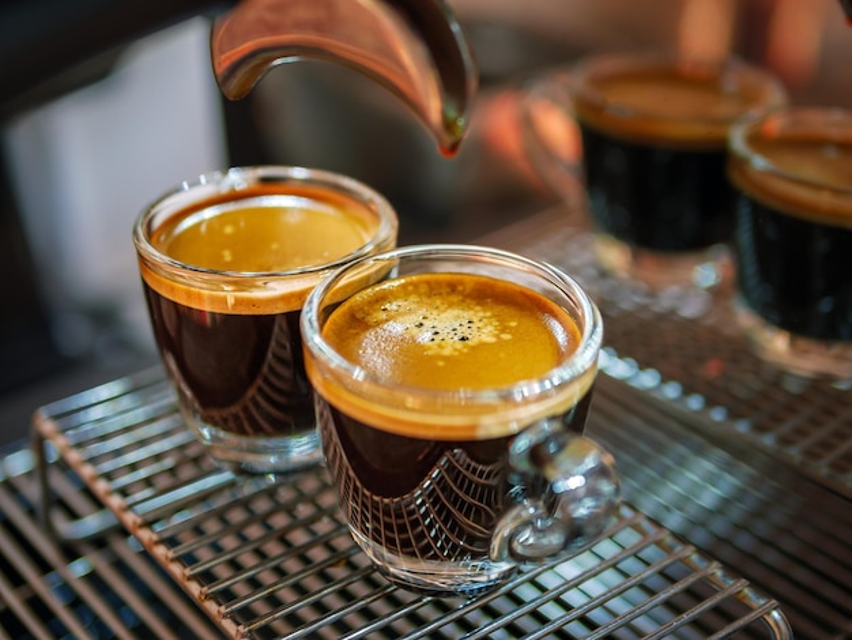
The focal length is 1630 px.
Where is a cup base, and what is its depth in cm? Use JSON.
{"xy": [436, 572], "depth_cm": 34.8}
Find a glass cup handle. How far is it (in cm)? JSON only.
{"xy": [561, 496], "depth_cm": 31.6}
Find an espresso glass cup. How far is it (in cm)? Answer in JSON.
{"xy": [457, 411], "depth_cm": 32.0}
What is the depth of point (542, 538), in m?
0.328
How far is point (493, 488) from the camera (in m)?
0.330
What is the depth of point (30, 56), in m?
0.439
